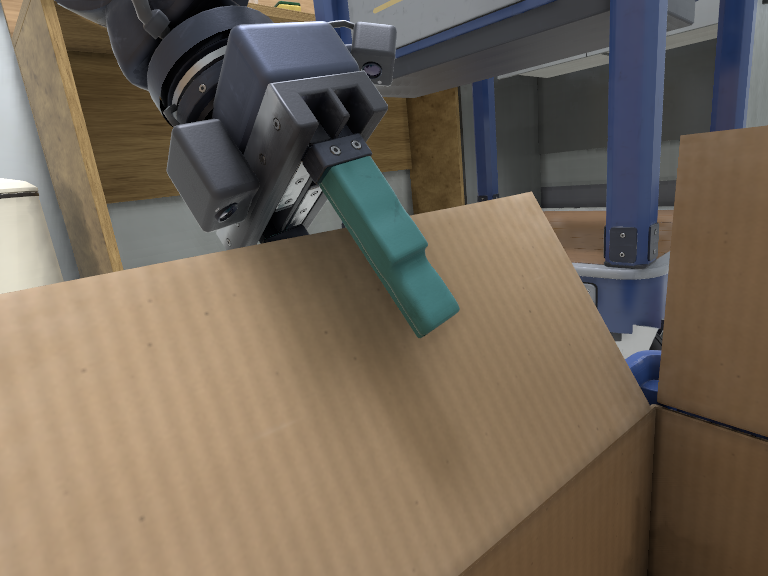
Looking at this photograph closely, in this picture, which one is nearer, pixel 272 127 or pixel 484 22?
pixel 272 127

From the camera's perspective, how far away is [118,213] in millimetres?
1419

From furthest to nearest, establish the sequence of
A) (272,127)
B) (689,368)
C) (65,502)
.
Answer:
1. (689,368)
2. (272,127)
3. (65,502)

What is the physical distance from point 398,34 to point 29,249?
0.922 metres

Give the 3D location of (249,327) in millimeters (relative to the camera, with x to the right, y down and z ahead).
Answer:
(-52, 15, 173)

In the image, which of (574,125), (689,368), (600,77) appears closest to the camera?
(689,368)

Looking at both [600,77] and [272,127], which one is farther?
[600,77]

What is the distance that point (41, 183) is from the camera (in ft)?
4.197

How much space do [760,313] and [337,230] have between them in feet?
0.693

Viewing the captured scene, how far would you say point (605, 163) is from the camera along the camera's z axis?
228.7 cm

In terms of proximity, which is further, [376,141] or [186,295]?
[376,141]

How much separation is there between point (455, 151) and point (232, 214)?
195.8 centimetres

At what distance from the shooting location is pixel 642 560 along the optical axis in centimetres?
29.0

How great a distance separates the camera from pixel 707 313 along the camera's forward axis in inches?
9.41

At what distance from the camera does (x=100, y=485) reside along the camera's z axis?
133 mm

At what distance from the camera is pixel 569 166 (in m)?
2.422

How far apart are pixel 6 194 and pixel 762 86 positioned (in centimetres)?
230.0

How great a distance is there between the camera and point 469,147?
2055 millimetres

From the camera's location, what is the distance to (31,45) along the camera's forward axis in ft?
3.385

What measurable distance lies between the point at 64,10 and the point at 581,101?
2.136 metres

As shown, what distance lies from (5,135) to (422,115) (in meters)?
1.553

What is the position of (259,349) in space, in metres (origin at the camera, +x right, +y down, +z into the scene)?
(-0.048, 0.023, 0.171)

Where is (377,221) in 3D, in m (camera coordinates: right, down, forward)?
(-0.002, -0.026, 0.172)
